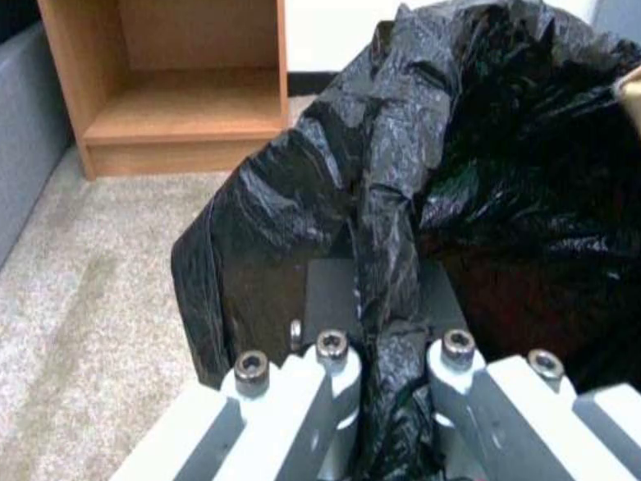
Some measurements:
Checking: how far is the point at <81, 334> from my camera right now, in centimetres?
53.2 centimetres.

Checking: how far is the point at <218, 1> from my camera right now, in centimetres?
95.9 centimetres.

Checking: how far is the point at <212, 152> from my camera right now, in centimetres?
79.6 centimetres.

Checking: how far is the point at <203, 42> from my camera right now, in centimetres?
99.7 centimetres.

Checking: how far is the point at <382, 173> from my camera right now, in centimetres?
11.3 centimetres.

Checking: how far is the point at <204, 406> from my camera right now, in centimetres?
8.1 centimetres.

